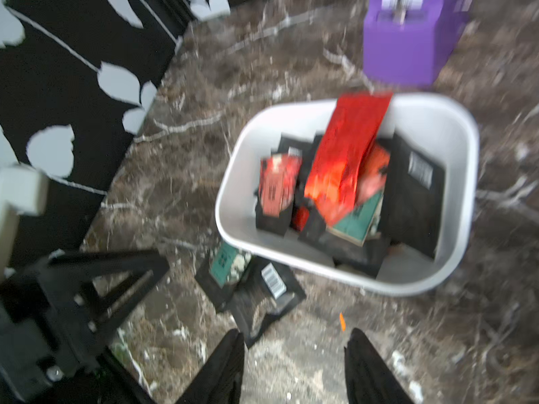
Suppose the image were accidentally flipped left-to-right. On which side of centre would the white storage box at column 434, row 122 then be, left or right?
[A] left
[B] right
A

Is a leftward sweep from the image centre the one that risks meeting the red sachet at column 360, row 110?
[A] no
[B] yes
A

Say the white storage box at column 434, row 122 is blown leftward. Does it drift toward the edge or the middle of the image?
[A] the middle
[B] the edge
A

